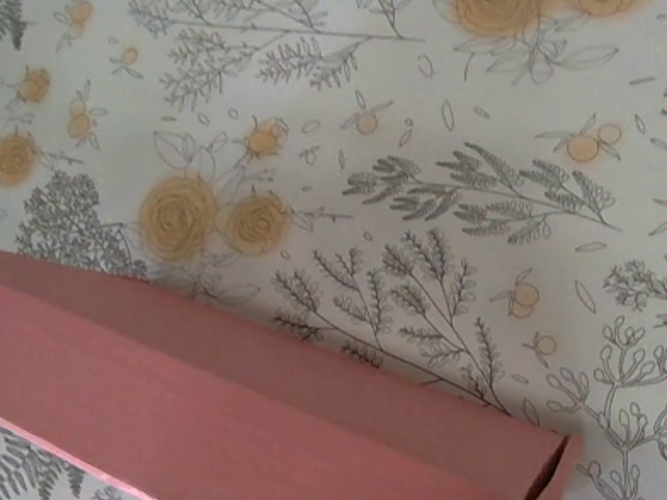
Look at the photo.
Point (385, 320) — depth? From where the picture was taken, point (385, 320) is about 26.6 centimetres away.
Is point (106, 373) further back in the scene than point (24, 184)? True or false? false
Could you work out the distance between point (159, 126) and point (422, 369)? The straight-line distance between point (159, 126) and point (422, 369) is 17.1 centimetres.
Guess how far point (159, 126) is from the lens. The depth of point (159, 126) is 32.7 centimetres.
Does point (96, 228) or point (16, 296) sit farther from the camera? Between point (96, 228) and point (16, 296), the greater distance from the camera belongs to point (96, 228).
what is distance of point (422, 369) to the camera The range from the camera to point (422, 369) is 25.6 centimetres.
